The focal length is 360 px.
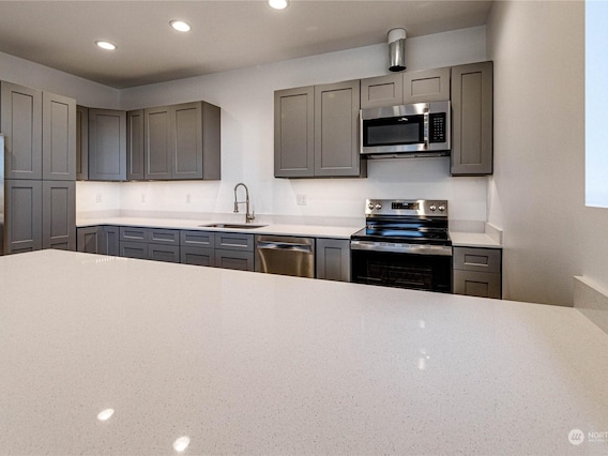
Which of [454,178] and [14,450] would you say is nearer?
[14,450]

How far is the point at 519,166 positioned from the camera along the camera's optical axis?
1.79 metres

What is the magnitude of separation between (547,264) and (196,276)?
123cm

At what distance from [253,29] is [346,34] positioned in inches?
30.7

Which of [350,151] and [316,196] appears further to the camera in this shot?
[316,196]

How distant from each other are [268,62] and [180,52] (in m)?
0.85

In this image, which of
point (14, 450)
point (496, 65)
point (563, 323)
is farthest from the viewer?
point (496, 65)

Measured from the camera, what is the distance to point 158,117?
12.8ft

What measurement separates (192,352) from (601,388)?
658 mm

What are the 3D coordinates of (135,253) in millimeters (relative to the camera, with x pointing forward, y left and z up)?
(3757, 1745, -260)

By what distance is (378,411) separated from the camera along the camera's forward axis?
0.48m

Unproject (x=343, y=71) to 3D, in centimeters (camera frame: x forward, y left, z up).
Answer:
(342, -37, 148)

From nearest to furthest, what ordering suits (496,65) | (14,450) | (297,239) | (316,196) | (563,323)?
(14,450)
(563,323)
(496,65)
(297,239)
(316,196)

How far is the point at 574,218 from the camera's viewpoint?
1022mm

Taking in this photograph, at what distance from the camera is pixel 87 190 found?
14.0 ft

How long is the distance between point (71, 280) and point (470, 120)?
104 inches

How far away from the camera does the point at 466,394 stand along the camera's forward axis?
519 mm

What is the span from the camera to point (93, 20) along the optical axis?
2835 millimetres

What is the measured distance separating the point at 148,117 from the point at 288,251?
2.30m

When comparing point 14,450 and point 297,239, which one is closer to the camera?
point 14,450

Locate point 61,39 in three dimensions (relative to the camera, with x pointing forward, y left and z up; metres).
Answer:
(3.14, 2.10, 1.63)

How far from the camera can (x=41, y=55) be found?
3480 mm

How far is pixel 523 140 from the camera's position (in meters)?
1.68
